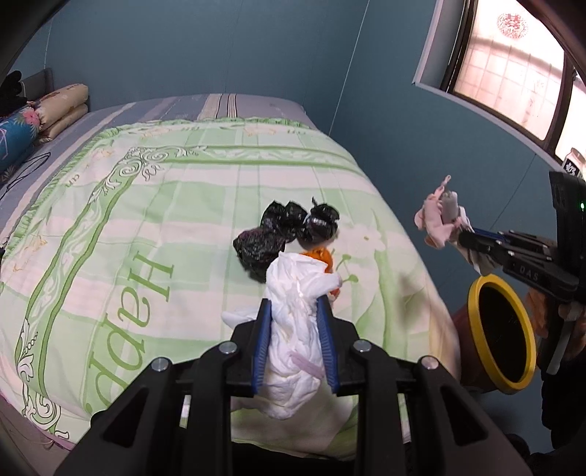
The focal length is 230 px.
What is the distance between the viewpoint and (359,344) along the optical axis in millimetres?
78

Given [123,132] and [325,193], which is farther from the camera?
[123,132]

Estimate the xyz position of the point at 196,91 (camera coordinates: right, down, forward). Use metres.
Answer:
(-0.708, -1.149, 1.234)

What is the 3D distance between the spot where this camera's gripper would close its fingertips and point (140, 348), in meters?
0.205

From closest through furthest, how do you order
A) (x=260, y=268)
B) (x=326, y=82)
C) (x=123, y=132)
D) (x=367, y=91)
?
(x=260, y=268), (x=123, y=132), (x=367, y=91), (x=326, y=82)

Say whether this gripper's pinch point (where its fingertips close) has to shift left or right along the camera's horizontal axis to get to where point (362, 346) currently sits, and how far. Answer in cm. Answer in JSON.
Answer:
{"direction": "right", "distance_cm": 2.6}

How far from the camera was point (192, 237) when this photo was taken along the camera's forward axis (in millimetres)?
325

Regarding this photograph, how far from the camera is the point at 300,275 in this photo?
12.5 centimetres

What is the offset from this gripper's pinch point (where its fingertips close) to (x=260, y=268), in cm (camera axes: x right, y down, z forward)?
(-3.9, -1.0, 14.3)

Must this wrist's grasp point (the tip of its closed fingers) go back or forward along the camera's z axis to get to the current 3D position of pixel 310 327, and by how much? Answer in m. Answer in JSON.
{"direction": "back", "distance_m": 0.025}

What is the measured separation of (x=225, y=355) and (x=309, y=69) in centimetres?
178.8

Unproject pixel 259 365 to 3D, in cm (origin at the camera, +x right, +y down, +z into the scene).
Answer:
(-1.2, 4.3, 7.4)

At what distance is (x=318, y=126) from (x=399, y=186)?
3.327ft

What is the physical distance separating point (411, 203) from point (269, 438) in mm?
962

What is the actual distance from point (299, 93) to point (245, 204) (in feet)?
4.819

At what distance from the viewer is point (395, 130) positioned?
0.920 m

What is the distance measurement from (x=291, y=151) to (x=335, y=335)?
0.555 meters

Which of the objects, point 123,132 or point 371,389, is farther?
point 123,132

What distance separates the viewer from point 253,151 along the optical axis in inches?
21.20

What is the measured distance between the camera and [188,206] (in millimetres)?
370

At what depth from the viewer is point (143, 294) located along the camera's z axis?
240 mm

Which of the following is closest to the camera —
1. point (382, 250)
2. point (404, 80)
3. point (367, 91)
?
point (382, 250)

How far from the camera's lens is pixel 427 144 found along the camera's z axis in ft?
2.393

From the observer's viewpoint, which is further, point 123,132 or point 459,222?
point 123,132

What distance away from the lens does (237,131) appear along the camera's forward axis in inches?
24.06

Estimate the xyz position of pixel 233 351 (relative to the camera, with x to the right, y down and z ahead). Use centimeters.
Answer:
(-2.2, 3.8, 7.5)

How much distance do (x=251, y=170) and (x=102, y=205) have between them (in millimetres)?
343
